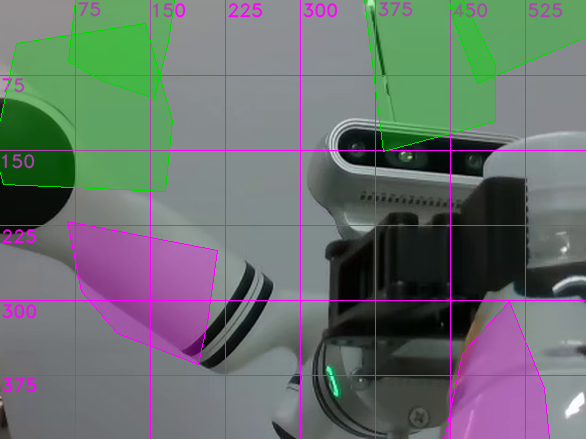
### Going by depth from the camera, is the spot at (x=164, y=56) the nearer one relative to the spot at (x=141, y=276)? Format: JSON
{"value": false}

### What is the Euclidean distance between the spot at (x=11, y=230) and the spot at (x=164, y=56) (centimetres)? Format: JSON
{"value_cm": 42.5}

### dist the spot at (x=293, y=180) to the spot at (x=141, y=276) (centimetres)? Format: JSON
{"value_cm": 37.6}

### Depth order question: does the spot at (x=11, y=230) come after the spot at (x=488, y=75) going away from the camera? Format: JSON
{"value": false}

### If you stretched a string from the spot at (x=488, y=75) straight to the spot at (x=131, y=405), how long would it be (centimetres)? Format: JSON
{"value_cm": 45.5}

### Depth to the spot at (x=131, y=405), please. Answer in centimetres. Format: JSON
{"value_cm": 81.0}

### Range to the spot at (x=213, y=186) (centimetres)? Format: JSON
{"value_cm": 81.0}

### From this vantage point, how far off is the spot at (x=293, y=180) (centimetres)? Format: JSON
{"value_cm": 80.7}

